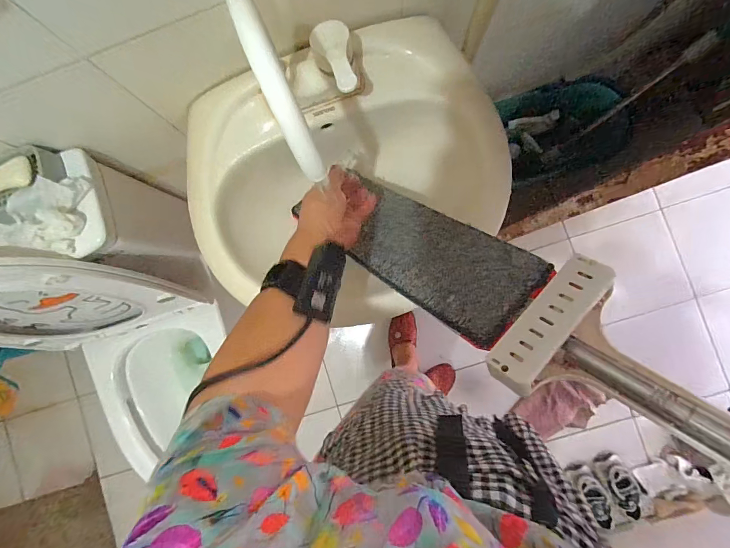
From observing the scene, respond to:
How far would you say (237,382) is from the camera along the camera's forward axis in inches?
11.47

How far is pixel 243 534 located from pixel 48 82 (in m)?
0.56

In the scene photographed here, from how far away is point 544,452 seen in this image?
1.866 ft

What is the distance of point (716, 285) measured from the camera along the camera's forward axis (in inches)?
50.76

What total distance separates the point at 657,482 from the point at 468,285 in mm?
1169

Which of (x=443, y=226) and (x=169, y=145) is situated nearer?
(x=443, y=226)

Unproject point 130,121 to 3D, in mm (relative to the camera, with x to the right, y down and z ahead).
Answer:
(-373, -242, 573)

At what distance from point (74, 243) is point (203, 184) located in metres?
0.22

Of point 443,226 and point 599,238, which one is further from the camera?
point 599,238

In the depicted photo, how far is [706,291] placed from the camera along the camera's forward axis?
1316 millimetres

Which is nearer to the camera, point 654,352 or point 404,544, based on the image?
point 404,544

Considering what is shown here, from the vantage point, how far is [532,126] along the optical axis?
108.4 centimetres

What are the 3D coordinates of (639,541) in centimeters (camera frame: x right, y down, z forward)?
(75.7, 74.0, 107.4)

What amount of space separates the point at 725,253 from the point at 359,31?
1.40 metres

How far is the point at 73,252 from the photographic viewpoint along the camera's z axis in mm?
556

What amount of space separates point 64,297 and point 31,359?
0.90m

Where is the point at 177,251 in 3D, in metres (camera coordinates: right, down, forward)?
(-0.398, -0.049, 0.771)

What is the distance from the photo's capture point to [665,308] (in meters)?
1.17

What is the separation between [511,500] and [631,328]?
44.42 inches

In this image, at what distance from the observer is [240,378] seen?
29.4cm

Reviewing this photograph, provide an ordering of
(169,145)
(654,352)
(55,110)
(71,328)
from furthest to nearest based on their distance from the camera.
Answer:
(654,352) > (71,328) > (169,145) > (55,110)

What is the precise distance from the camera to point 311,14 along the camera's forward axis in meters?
0.49

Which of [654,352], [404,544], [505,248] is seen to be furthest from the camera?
[654,352]
